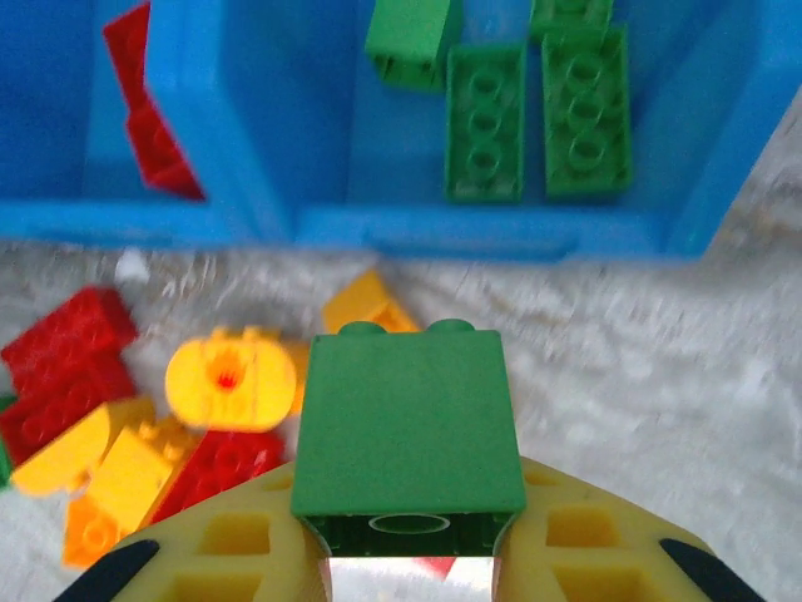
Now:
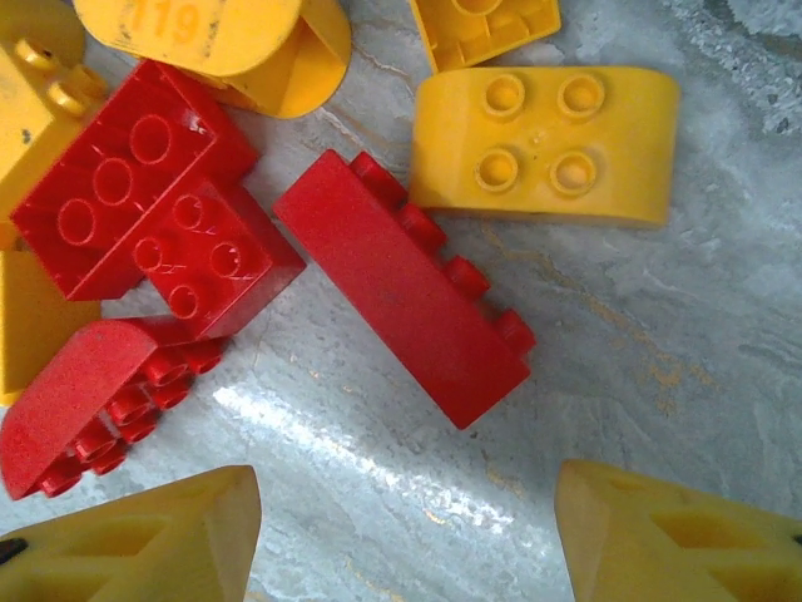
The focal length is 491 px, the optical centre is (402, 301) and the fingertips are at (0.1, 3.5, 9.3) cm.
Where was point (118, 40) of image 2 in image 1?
[201, 424]
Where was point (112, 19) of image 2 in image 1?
[195, 413]
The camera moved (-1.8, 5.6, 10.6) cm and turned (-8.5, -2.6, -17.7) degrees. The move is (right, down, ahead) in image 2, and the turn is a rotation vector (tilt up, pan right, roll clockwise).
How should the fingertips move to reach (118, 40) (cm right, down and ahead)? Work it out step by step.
In image 1: (201, 424)
Lens distortion: small
Corrected for the turn = (201, 424) rotated by (8.5, 2.6, 17.7) degrees = (213, 288)
Shift in y = 288 - 40 = 248 px
Pixels from centre = 288 - 301 = -13 px
Depth = (focal length * move down - pixels from centre * move ahead) / shift = (491 * 5.6 - (-13) * 10.6) / 248 = (2749.6 - (-137.8)) / 248 = 2887.4 / 248 = 11.6 cm
Right of the camera ~ -6.8 cm
Down from the camera ~ -6.2 cm
From the fingertips = (right, down, depth) - fingertips = (-6.8, -6.2, 11.6) - (0.1, 3.5, 9.3) = (-6.9, -9.7, 2.3) cm
If I closed now, would that point be between the fingertips? no
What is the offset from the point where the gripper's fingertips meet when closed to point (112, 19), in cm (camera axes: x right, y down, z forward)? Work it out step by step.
In image 1: (195, 413)
Lens distortion: small
Corrected for the turn = (195, 413) rotated by (8.5, 2.6, 17.7) degrees = (211, 276)
Shift in y = 276 - 19 = 257 px
Pixels from centre = 276 - 301 = -25 px
Depth = (focal length * move down - pixels from centre * move ahead) / shift = (491 * 5.6 - (-25) * 10.6) / 257 = (2749.6 - (-265)) / 257 = 3014.6 / 257 = 11.7 cm
Right of the camera ~ -7.0 cm
Down from the camera ~ -6.8 cm
From the fingertips = (right, down, depth) - fingertips = (-7.0, -6.8, 11.7) - (0.1, 3.5, 9.3) = (-7.1, -10.3, 2.4) cm
If I closed now, would that point be between the fingertips? no
